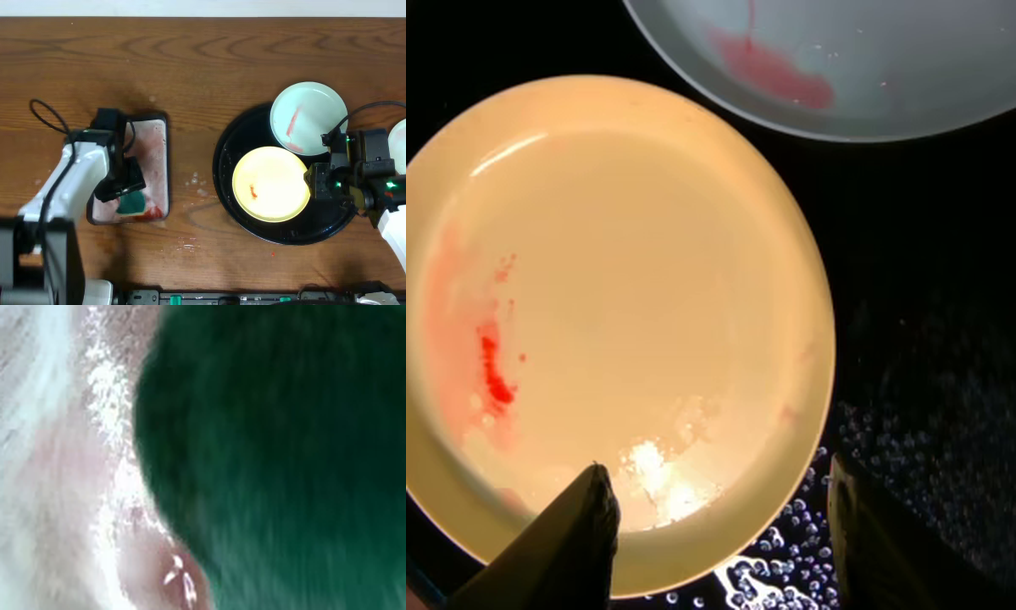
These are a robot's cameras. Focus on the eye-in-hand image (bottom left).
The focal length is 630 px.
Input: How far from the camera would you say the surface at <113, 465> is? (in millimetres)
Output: I'd say 105 mm.
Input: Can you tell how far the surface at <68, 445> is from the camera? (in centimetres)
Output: I'd say 10.4 cm.
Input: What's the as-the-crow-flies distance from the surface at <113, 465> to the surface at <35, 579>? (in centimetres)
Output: Approximately 2.7 cm.
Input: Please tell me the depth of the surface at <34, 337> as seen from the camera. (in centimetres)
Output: Its depth is about 9.7 cm.
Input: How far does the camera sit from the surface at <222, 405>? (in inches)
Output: I'd say 3.5 in.
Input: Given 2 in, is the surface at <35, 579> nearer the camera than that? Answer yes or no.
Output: no
